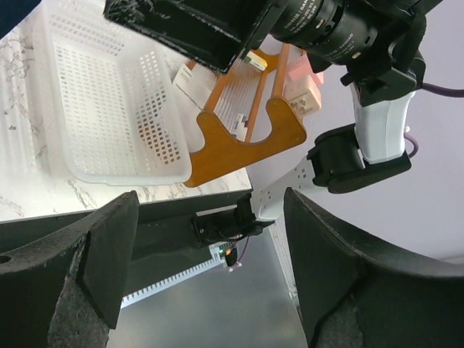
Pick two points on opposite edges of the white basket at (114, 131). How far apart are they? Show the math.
True size ~ 25.1 cm
Edges: (39, 97), (168, 76)
Size in pixels = sqrt((168 - 39)**2 + (97 - 76)**2) = 131 px
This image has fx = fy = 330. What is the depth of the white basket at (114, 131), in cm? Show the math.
Distance = focal length * true size / size in pixels = 330 * 25.1 / 131 = 63.2 cm
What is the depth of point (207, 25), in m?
0.20
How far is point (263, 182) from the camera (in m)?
1.07
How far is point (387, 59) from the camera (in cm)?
26.9
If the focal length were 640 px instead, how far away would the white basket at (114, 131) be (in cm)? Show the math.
Distance = focal length * true size / size in pixels = 640 * 25.1 / 131 = 122.6 cm
